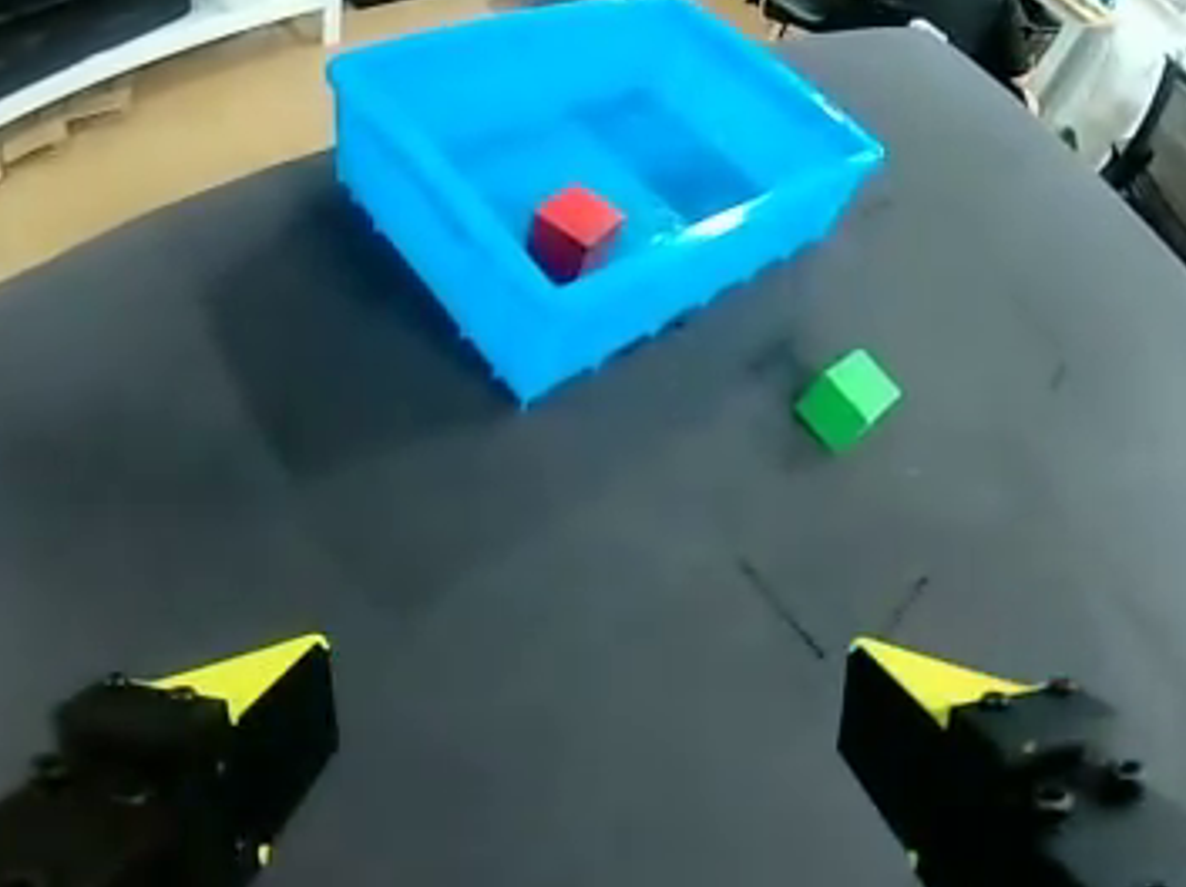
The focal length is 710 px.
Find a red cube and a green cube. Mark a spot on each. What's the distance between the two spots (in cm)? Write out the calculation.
Red cube: pixel (572, 226), depth ≈ 29.4 cm
Green cube: pixel (858, 391), depth ≈ 28.7 cm
Offset in the image plane ≈ 14.0 cm
Depth offset = 29.4 - 28.7 = 0.7 cm
Straight-line distance = √(offset in the image plane² + depth offset²) = √(14.0² + 0.7²) = 14.0 cm
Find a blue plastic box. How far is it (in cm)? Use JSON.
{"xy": [633, 99], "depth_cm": 41.3}
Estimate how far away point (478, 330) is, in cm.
27.8
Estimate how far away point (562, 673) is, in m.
0.23
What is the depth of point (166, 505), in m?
0.22
